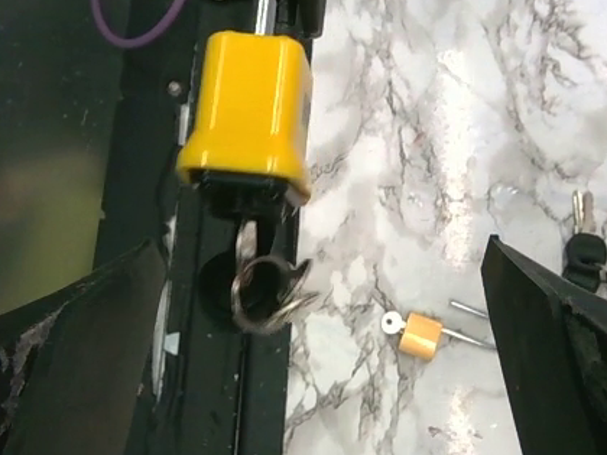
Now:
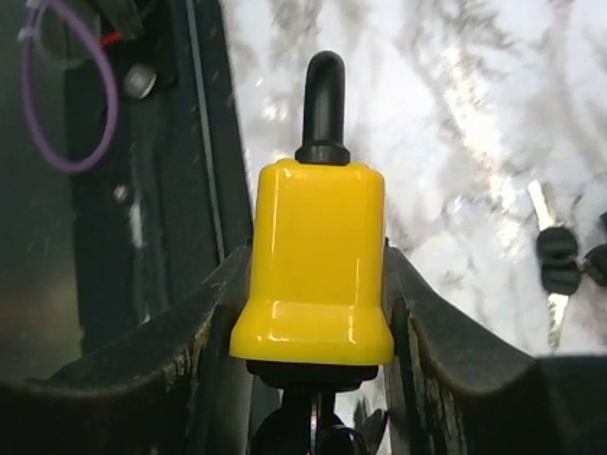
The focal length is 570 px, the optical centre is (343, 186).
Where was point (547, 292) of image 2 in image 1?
hidden
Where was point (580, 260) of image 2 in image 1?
[605, 269]
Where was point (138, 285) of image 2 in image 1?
[172, 182]
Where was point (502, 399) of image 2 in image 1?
on the gripper
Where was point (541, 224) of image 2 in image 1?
[576, 228]
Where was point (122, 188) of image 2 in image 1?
[177, 84]
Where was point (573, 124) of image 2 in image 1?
out of view
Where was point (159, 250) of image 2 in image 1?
hidden
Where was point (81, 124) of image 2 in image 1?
[148, 8]
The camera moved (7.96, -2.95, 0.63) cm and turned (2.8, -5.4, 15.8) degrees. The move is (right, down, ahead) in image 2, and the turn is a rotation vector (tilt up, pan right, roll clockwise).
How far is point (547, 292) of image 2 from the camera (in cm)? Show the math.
Same point in image 1: hidden, so can't triangulate
Depth by eye ≈ 39.6 cm
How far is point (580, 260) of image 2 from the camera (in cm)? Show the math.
Same point in image 1: (605, 269)
Lens distortion: small
Corrected for the turn = (605, 269) rotated by (-2.8, 5.4, -15.8) degrees = (692, 216)
Disparity in x = 692 - 580 = 112 px
Pixels from centre = 692 - 343 = 349 px
Depth = (focal length × move right - pixels from centre × move ahead) / disparity = (570 × 7.96 - 349 × 0.63) / 112 = (4537.2 - 219.87) / 112 = 4317.33 / 112 = 38.5 cm
